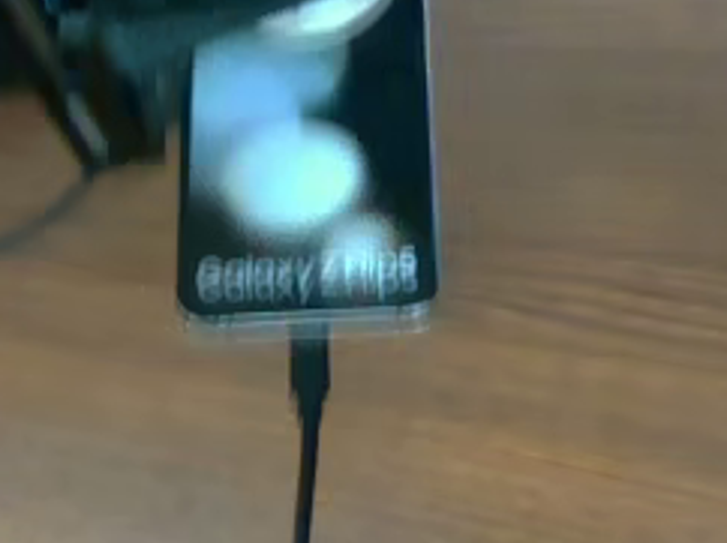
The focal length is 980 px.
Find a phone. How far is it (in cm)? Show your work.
Pixel: (304, 232)
Edges: (187, 105), (431, 105)
Span in the image = 431 − 187 = 244 px
True span ≈ 7.0 cm
Depth = focal length × true span / span in the image = 980 × 7.0 / 244 = 28.1 cm
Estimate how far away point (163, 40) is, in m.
0.273
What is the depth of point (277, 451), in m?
0.489
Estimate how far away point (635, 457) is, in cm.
42.7
